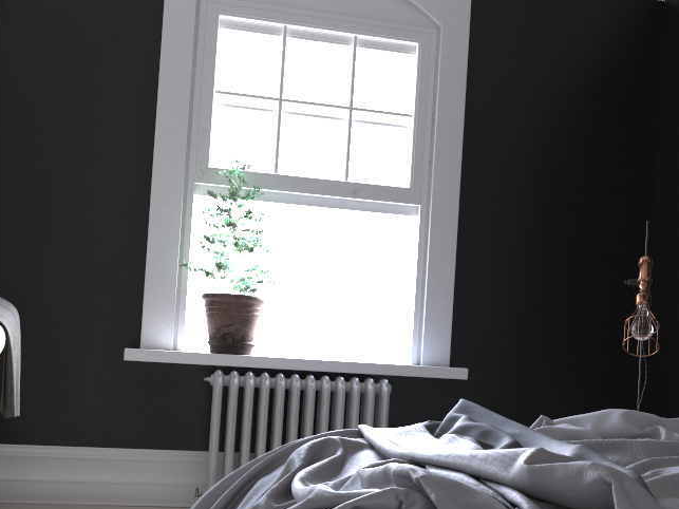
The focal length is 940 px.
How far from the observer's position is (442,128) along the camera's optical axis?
585 cm

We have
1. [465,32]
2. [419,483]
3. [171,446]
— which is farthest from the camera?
[465,32]

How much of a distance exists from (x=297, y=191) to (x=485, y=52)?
1.56 meters

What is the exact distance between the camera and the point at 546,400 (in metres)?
5.93

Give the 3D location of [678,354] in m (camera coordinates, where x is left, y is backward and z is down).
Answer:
(-2.11, -5.65, 0.62)

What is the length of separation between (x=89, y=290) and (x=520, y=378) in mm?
2693

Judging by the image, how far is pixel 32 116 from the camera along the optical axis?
5.61m

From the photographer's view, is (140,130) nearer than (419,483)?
No

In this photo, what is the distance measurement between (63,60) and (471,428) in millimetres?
3903

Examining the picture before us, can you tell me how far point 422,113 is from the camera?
587 cm

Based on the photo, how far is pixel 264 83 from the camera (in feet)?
18.9

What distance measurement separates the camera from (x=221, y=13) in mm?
5733

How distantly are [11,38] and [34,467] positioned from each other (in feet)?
8.04

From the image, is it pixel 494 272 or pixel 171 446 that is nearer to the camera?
pixel 171 446

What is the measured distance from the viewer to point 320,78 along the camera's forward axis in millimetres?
5813

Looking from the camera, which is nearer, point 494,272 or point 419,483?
point 419,483

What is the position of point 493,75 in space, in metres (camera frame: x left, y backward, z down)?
(-1.00, -6.08, -1.15)

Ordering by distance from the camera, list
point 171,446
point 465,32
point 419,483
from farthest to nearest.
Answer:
point 465,32 > point 171,446 > point 419,483

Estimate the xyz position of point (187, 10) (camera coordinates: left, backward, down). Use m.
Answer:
(0.87, -5.67, -1.41)

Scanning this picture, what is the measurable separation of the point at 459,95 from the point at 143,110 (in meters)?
1.91

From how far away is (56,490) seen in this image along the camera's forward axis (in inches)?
212

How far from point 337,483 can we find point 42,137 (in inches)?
155

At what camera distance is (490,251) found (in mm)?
5969
